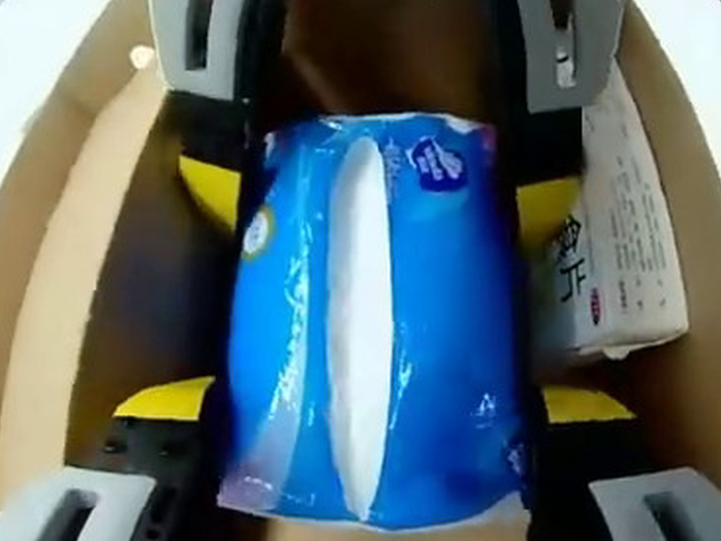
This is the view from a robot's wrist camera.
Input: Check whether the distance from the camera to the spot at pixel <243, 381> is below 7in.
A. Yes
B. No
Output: A. Yes
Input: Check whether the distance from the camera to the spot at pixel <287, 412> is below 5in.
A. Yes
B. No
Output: A. Yes
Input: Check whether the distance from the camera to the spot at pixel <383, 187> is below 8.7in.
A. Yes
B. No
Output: A. Yes
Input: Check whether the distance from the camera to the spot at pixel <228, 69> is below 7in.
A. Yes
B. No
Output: A. Yes
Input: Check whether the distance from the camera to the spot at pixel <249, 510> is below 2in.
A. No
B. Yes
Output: A. No
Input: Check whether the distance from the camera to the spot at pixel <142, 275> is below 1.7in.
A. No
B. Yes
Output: A. No
